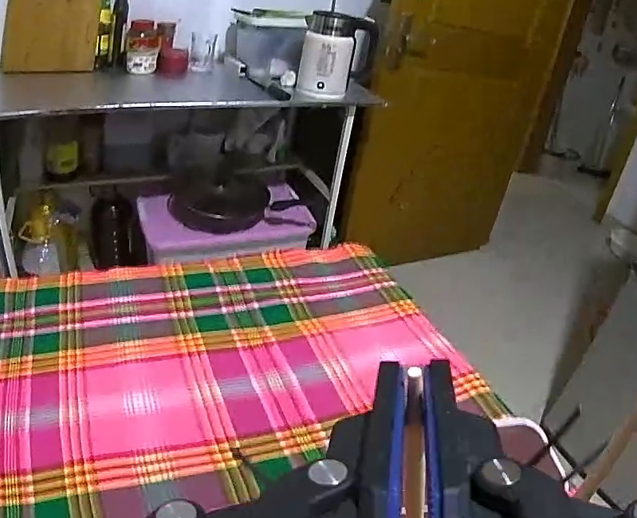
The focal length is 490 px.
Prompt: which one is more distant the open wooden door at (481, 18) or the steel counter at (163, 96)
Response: the open wooden door

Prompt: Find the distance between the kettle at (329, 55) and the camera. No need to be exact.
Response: about 1.2 metres

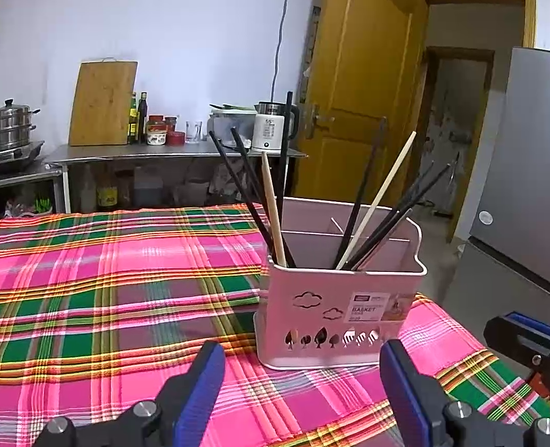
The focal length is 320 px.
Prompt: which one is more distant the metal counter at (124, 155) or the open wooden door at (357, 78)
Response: the open wooden door

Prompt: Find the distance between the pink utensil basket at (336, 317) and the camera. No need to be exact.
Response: about 0.3 metres

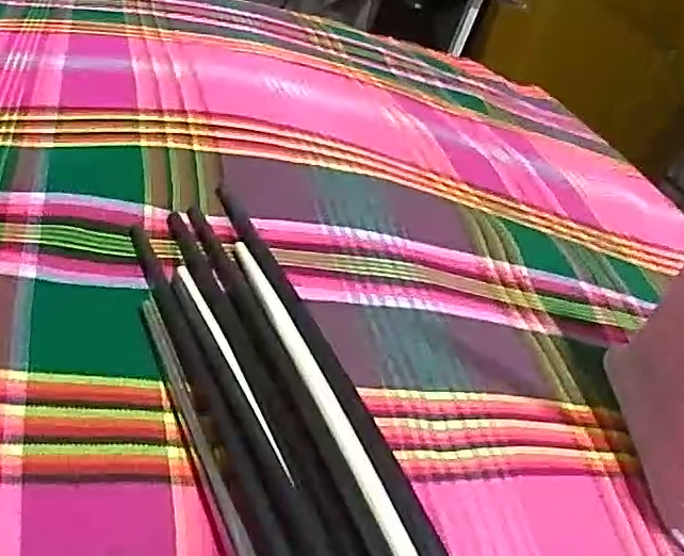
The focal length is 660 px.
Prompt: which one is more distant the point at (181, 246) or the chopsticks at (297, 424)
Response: the point at (181, 246)

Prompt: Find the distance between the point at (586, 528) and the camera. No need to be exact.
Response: about 0.2 metres

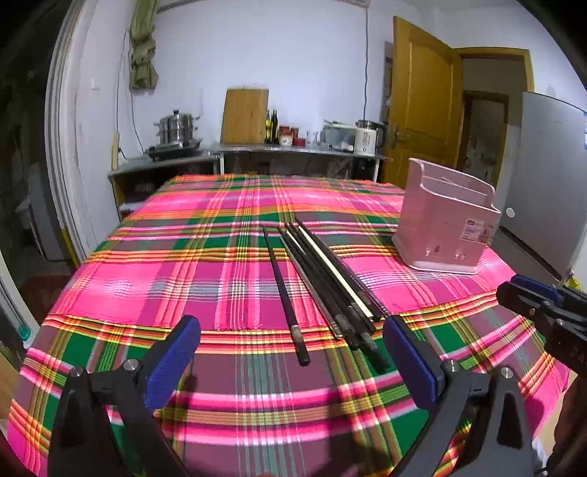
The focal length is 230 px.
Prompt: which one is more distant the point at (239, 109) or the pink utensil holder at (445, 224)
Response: the point at (239, 109)

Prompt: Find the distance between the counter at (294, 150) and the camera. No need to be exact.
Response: about 1.2 metres

